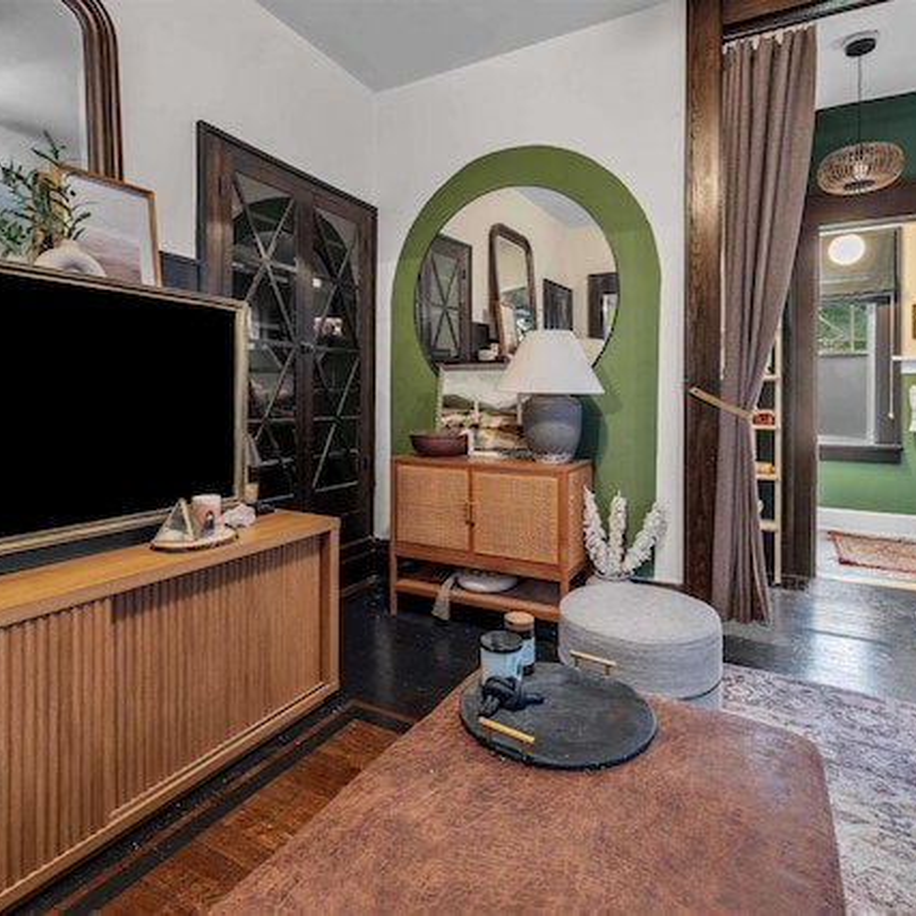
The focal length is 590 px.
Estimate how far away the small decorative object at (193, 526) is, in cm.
185.6
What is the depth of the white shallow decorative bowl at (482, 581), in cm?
305.1
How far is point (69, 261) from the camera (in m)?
1.88
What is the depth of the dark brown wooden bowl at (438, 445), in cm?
312.5
